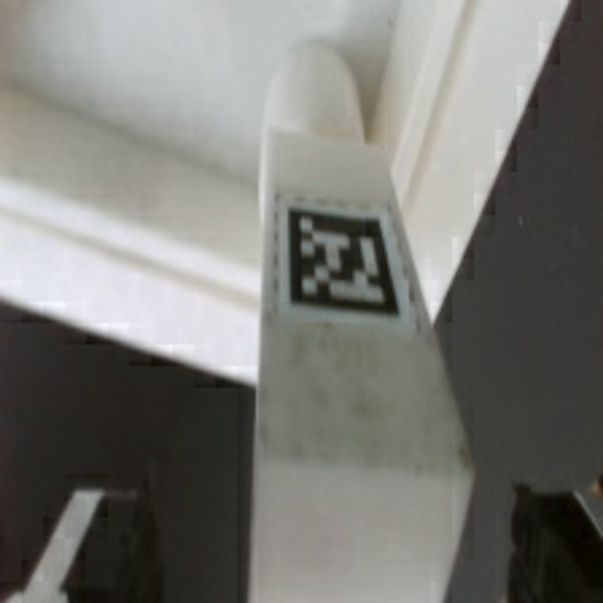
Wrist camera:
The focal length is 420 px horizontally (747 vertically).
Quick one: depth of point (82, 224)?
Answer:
Estimated at 12.3 centimetres.
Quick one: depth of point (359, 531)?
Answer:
Estimated at 6.2 centimetres.
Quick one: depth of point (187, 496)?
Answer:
Estimated at 23.3 centimetres.
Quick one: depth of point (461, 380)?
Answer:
Estimated at 20.3 centimetres.
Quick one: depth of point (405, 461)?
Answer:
Estimated at 5.9 centimetres.
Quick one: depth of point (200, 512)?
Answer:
Estimated at 24.0 centimetres.
